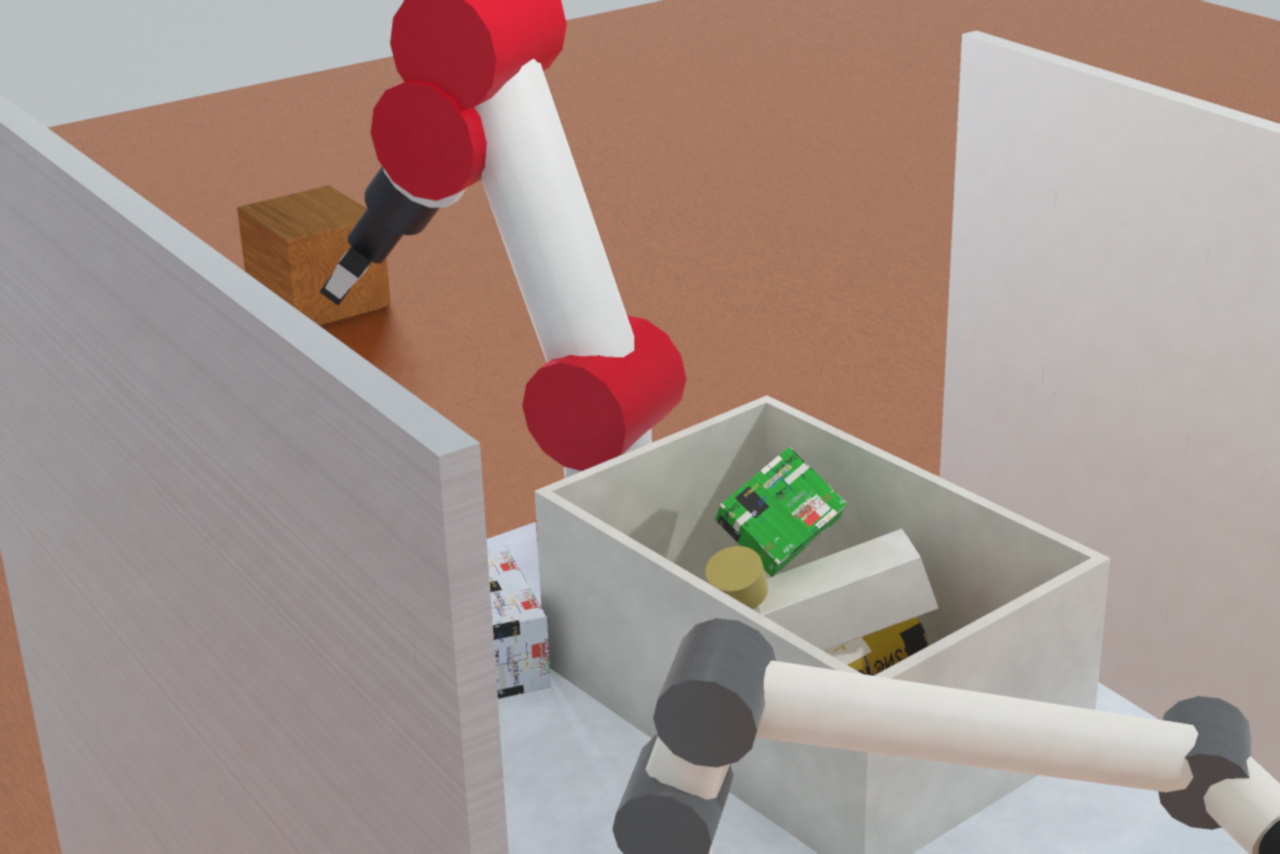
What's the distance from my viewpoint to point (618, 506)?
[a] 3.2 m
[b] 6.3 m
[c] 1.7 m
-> [c]
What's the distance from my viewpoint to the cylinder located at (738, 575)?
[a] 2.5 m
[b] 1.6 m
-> [b]
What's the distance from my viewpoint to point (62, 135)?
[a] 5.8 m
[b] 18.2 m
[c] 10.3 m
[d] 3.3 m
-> [a]
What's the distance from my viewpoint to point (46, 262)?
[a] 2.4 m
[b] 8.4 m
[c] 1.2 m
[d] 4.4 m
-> [c]
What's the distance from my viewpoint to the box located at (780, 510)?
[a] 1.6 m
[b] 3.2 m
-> [a]
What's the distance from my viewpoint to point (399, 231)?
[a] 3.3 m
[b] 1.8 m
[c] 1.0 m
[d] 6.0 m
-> [b]
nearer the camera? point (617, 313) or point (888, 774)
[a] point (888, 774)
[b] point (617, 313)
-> [a]
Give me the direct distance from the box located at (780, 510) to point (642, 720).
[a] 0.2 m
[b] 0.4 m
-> [a]
